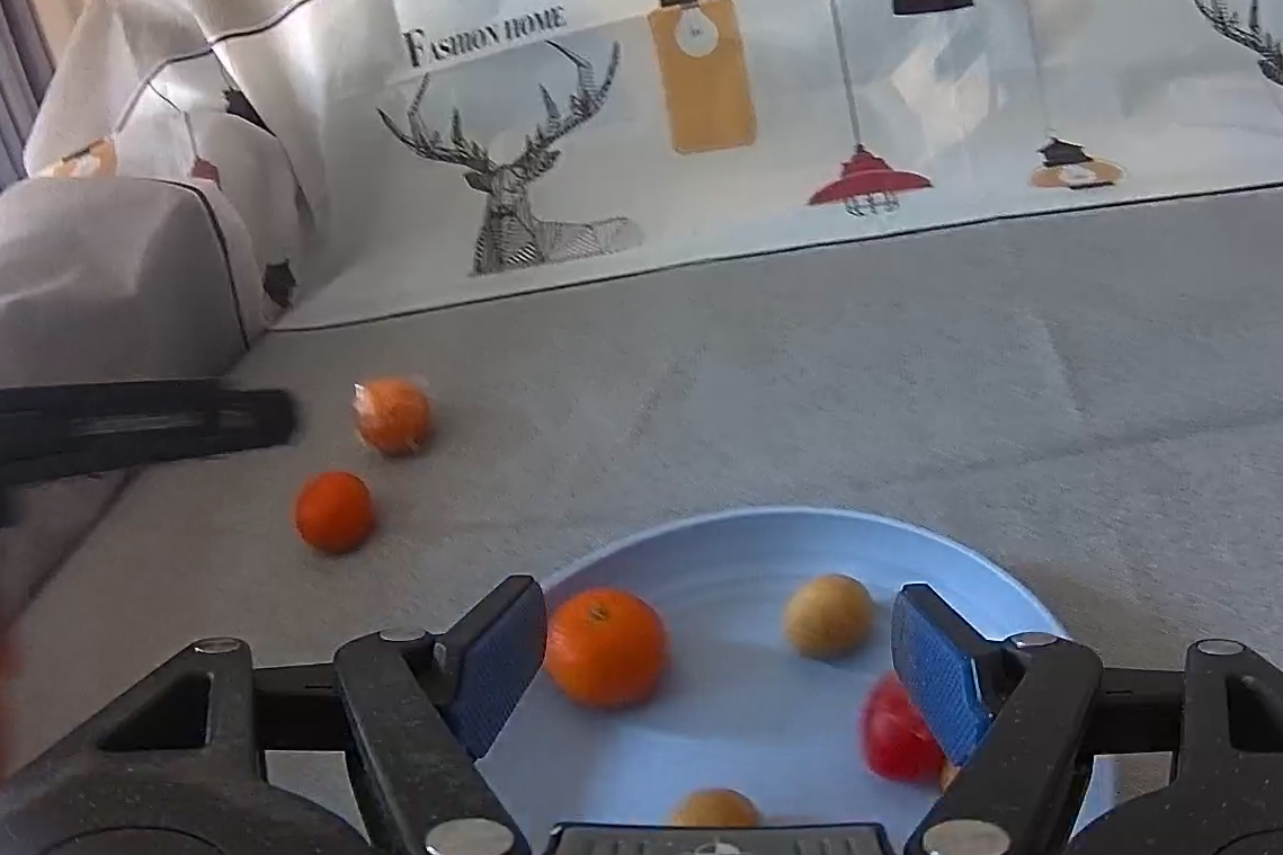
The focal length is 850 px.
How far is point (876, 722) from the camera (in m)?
0.216
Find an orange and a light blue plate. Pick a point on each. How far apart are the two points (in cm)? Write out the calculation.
Orange: pixel (605, 637), depth ≈ 25.4 cm
Light blue plate: pixel (756, 718), depth ≈ 25.0 cm
Offset in the image plane ≈ 5.3 cm
Depth offset = 25.4 - 25.0 = 0.4 cm
Straight-line distance = √(offset in the image plane² + depth offset²) = √(5.3² + 0.4²) = 5.3 cm
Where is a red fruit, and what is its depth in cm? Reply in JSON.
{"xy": [899, 748], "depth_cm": 21.1}
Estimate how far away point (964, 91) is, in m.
0.544
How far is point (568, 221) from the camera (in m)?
0.583
